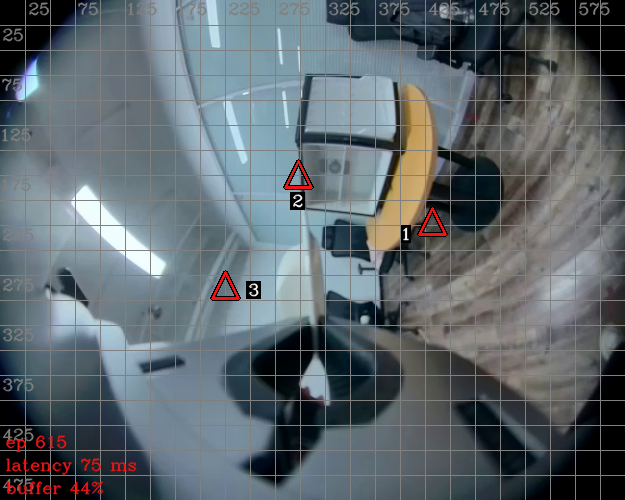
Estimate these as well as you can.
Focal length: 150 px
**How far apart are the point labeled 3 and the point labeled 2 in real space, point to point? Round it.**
approx 7 feet

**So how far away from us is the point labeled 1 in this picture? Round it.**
About 4 feet.

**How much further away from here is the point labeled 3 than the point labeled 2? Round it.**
Roughly 3 feet farther from the camera.

